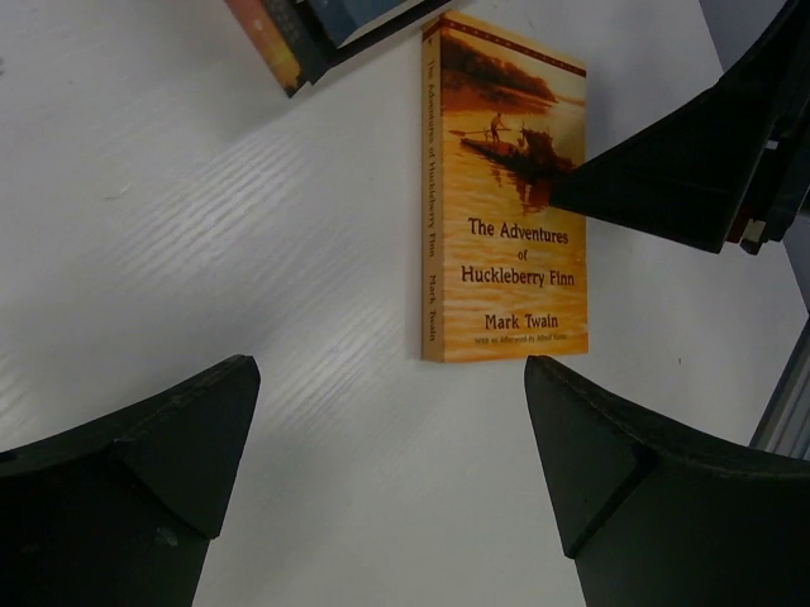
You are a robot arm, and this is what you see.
Please report the distance between the lens and the brown book seen at (504, 268). 0.258 metres.
How far left or right of the fingertips is the brown book seen at (504, 268)? 0.056 metres to the right.
